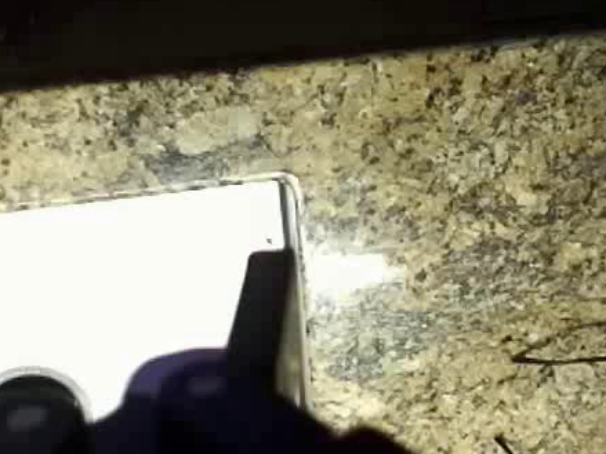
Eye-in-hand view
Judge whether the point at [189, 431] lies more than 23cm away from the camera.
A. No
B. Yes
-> A.
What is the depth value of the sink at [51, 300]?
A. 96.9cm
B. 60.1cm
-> A.
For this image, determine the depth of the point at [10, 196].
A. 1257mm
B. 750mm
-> B.
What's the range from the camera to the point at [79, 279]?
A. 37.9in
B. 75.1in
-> A.
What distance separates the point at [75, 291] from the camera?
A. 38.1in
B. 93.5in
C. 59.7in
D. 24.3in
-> A.
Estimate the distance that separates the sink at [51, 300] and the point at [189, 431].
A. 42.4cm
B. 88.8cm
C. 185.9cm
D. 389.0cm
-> B.
